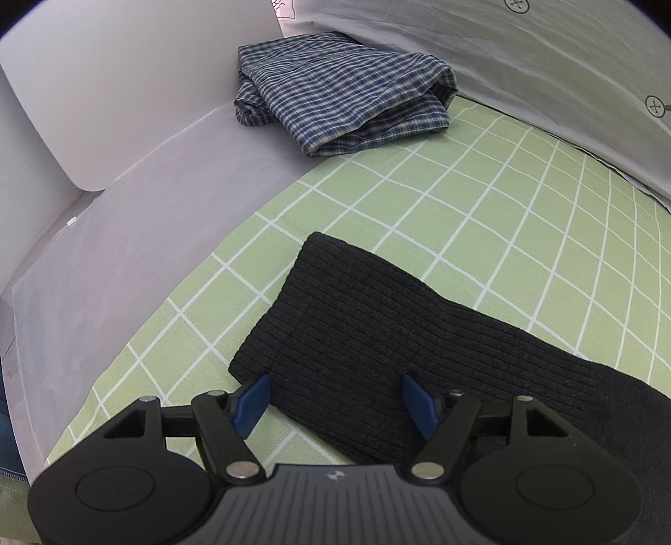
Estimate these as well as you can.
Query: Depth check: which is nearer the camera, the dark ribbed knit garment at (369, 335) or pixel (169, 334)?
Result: dark ribbed knit garment at (369, 335)
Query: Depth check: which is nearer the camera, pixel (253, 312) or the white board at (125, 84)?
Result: pixel (253, 312)
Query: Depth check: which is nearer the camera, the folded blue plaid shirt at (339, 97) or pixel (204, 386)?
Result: pixel (204, 386)
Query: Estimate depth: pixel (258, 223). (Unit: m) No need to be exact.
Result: 0.23
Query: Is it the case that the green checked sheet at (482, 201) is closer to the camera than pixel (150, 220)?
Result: Yes.
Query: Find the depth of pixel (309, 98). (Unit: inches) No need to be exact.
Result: 10
